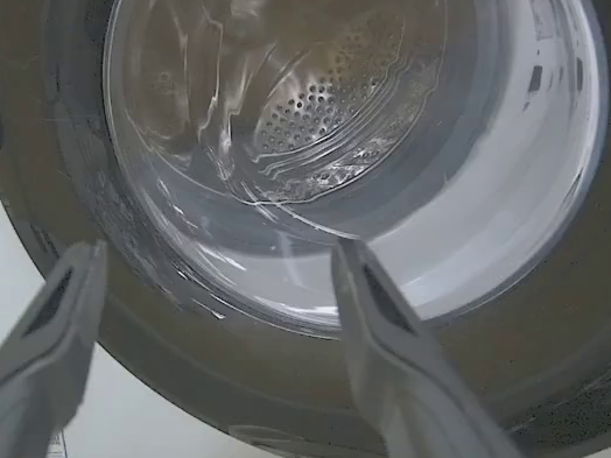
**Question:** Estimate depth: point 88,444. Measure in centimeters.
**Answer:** 58.6 centimetres

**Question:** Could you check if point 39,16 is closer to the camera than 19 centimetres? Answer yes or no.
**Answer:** No

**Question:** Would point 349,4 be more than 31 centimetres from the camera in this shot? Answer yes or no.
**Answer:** Yes

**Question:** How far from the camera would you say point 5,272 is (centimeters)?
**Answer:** 46.8 centimetres

